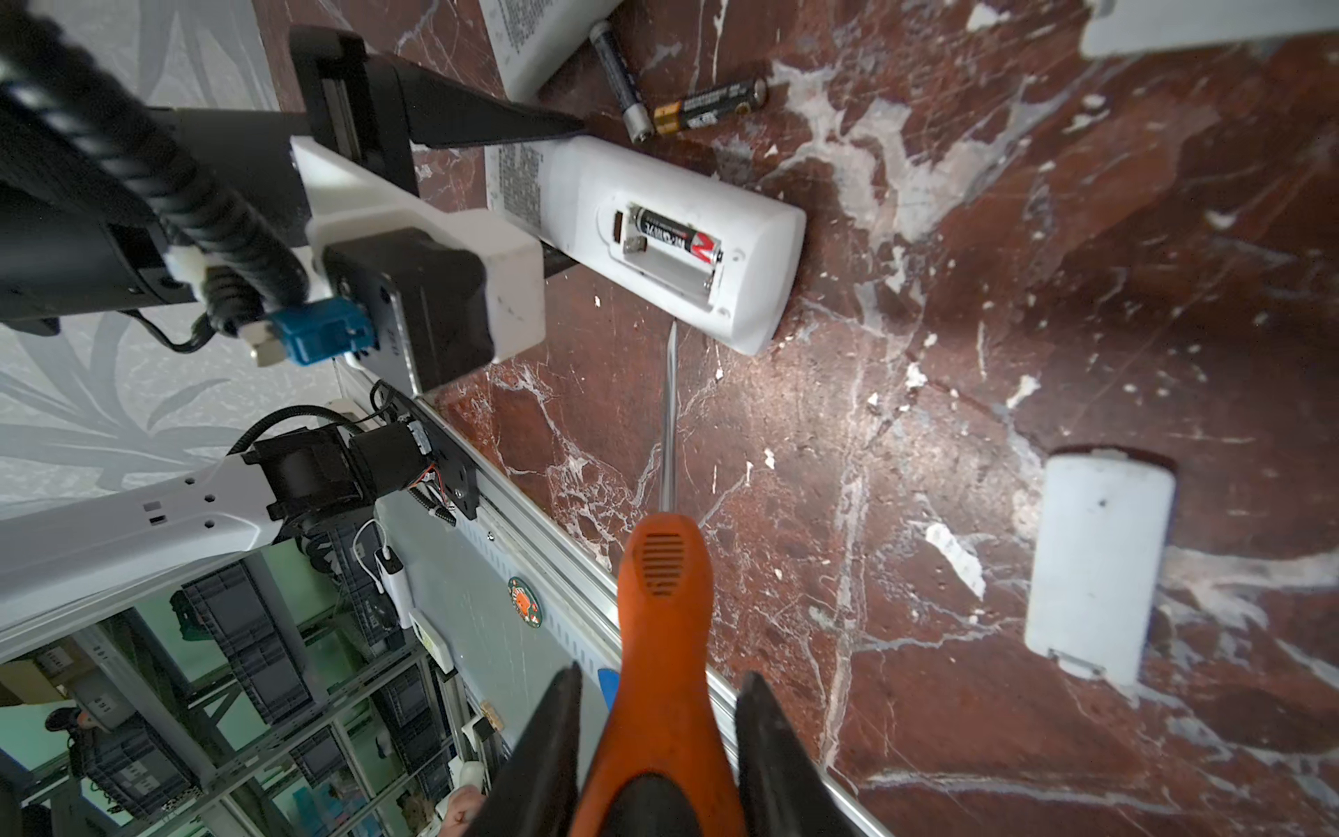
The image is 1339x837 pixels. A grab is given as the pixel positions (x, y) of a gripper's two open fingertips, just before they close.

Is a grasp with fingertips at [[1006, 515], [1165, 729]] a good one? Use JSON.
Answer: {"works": false, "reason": "slips"}

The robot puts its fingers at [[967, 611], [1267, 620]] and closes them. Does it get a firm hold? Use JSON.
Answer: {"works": true}

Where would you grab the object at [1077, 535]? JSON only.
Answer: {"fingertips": [[990, 545], [1220, 605]]}

